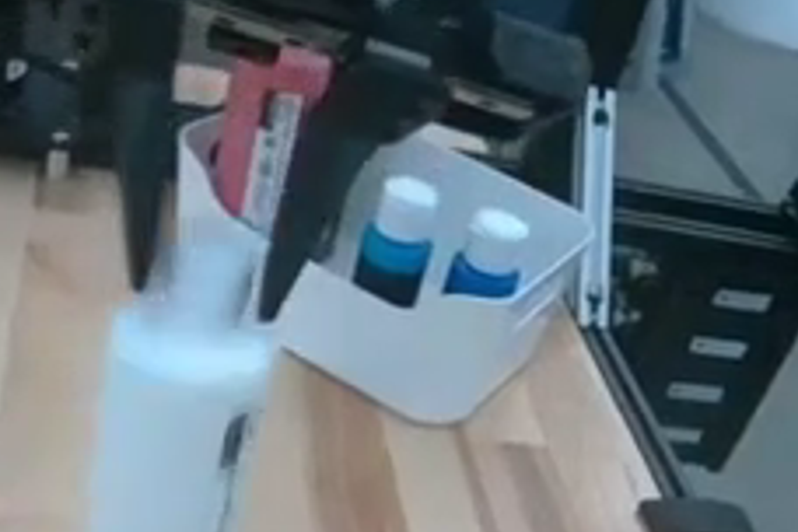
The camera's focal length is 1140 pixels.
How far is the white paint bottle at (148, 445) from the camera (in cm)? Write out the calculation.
Real span: about 4.2 cm
Edges: (97, 435), (235, 462)
Span in the image = sqrt((235 - 97)^2 + (462 - 435)^2) = 141 px
Depth = focal length * real span / span in the image = 1140 * 4.2 / 141 = 34.0 cm
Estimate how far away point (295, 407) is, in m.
0.555
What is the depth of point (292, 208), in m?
0.315
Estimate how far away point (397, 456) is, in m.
0.546
